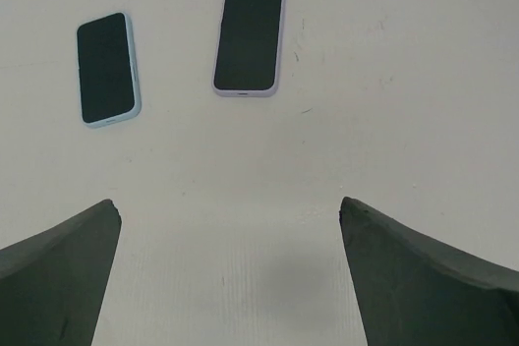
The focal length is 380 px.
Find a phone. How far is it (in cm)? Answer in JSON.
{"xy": [248, 55], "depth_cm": 43.8}
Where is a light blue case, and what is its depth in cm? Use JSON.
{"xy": [137, 107], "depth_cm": 45.4}
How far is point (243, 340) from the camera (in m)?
0.365
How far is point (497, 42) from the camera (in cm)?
39.6
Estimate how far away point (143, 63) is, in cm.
47.6
